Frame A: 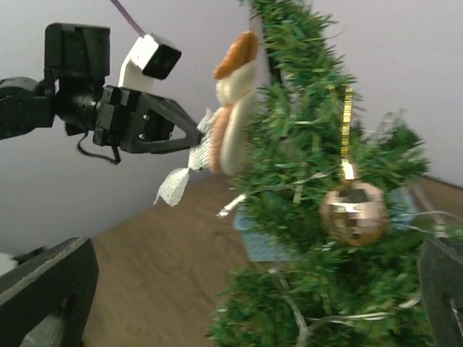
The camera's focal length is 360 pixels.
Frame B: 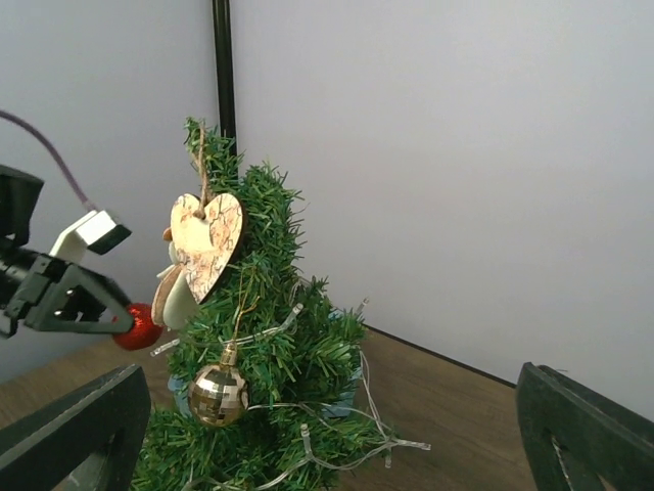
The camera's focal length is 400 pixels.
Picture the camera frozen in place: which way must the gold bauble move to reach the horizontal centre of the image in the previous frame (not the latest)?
left
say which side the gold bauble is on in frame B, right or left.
left
